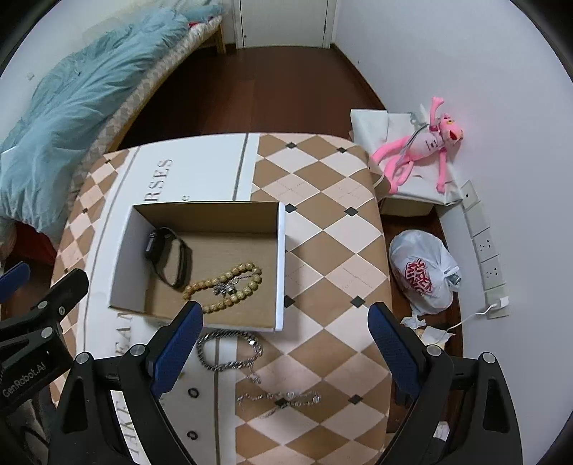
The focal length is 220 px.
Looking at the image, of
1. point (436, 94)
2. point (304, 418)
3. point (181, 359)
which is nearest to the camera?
point (181, 359)

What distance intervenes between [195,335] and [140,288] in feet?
0.610

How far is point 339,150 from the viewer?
33.3cm

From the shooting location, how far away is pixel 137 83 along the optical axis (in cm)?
47.2

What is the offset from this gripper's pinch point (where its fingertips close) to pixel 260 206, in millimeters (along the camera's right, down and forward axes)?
(-25, -73, 86)

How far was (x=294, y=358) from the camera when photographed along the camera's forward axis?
0.219 metres

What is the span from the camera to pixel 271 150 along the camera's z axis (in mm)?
329

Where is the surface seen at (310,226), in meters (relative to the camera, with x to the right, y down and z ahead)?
(0.033, -0.021, 0.280)

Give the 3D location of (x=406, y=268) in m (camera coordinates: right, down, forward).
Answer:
(0.362, 0.075, 0.587)

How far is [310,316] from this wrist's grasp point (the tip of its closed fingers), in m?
0.121

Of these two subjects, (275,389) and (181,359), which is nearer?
(181,359)

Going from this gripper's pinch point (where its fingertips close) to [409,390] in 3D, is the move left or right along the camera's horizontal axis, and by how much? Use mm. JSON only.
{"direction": "right", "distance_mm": 45}

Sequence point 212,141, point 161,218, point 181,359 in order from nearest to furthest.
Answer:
point 181,359 → point 161,218 → point 212,141

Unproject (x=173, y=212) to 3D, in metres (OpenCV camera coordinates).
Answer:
(-0.125, -0.035, 0.224)

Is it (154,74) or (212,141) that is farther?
(154,74)

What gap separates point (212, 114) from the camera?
102.9 centimetres

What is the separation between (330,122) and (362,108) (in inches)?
12.08

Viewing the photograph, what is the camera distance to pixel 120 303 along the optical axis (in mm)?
182

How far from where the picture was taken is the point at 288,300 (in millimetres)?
244

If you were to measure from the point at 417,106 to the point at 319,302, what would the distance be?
37.38 inches

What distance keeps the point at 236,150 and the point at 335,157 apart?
0.518ft

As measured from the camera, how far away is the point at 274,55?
1.408 metres

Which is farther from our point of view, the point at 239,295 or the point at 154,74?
the point at 154,74

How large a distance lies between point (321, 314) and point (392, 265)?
527 mm

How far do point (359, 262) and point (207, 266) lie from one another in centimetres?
18.5

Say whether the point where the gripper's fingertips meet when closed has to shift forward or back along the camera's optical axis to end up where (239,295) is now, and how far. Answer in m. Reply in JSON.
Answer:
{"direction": "forward", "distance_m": 0.107}

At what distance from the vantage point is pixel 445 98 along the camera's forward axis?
1.656 feet
